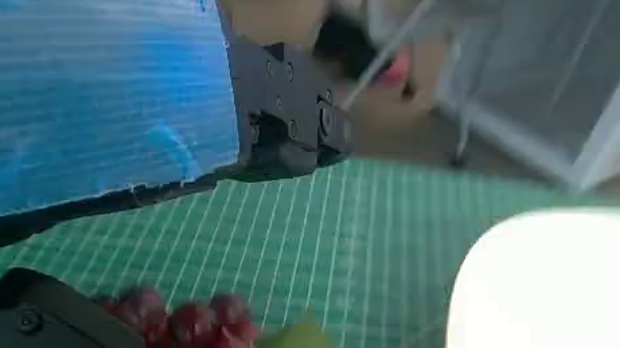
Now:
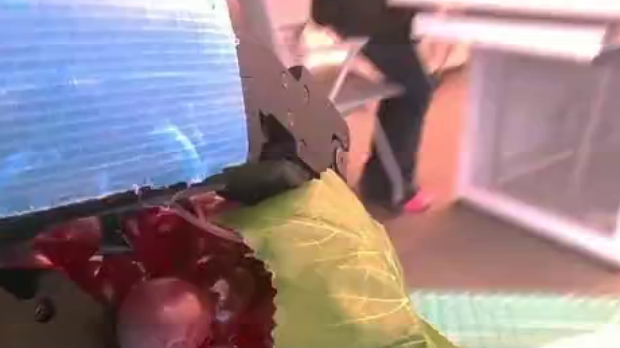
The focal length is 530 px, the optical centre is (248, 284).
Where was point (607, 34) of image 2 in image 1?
out of view
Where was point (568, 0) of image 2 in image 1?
out of view
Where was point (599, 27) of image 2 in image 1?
out of view
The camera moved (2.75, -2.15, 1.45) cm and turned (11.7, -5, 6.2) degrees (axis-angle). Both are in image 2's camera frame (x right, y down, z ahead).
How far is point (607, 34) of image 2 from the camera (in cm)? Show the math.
In image 1: out of view, so can't triangulate
Depth ≈ 130.6 cm
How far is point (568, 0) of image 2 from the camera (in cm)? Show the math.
In image 1: out of view, so can't triangulate
Depth ≈ 130.5 cm
